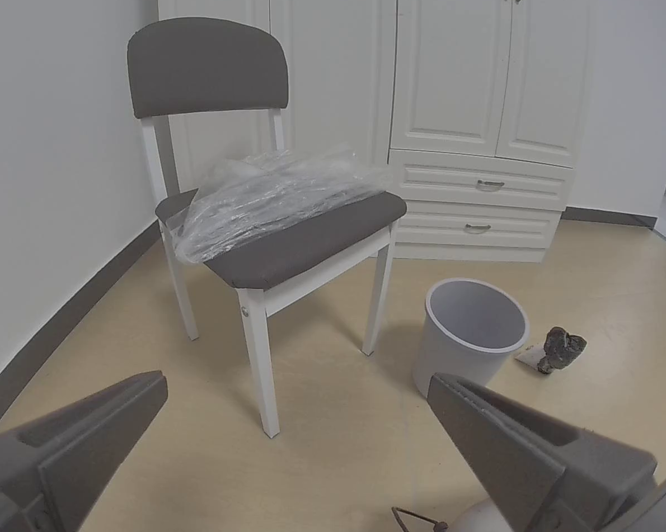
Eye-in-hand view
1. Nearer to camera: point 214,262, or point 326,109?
point 214,262
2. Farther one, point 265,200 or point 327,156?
point 327,156
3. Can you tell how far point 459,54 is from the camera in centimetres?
about 75.5 cm
